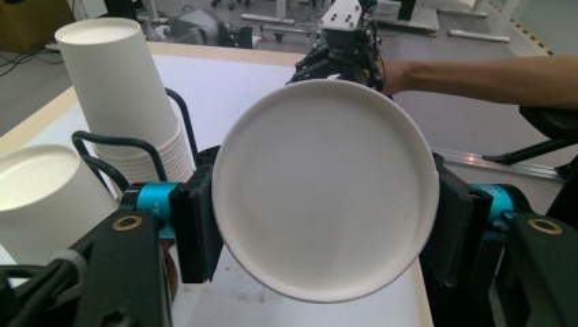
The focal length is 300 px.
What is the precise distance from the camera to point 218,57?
26.28 inches

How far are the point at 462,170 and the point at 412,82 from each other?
1.08 m

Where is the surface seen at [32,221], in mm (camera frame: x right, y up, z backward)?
(-137, -31, -157)

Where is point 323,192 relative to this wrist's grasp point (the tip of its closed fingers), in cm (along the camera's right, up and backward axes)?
(0.0, 0.0, 3.3)

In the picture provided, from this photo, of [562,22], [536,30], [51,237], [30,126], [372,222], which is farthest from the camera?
[536,30]

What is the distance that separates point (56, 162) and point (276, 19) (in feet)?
9.39

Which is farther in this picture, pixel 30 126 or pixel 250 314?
pixel 30 126

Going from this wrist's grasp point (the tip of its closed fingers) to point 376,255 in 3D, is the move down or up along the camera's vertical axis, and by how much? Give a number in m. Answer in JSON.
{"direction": "down", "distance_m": 0.017}

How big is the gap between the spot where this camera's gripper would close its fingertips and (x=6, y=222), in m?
0.16

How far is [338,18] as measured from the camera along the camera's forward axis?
381 mm

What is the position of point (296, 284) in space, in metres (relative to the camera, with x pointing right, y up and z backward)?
(0.002, -0.032, -0.079)

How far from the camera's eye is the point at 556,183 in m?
1.32

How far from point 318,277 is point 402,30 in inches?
128.70

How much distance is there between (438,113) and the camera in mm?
1756

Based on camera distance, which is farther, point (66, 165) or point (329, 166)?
point (66, 165)

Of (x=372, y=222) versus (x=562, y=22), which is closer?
(x=372, y=222)

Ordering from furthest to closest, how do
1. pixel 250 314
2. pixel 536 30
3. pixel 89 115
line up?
pixel 536 30, pixel 250 314, pixel 89 115

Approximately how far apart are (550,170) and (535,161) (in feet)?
0.24

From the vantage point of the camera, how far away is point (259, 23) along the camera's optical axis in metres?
2.68

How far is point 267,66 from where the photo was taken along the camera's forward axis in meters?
0.62

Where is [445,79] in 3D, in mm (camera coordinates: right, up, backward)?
(241, 130, -456)

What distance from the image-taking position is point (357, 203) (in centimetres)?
8.0

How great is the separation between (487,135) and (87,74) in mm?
1875

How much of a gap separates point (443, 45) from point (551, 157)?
155.4 cm

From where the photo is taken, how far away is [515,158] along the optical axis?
134.6 centimetres

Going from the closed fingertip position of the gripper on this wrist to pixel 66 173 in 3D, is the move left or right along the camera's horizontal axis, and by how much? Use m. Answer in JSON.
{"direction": "left", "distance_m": 0.138}

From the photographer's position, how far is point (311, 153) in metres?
0.08
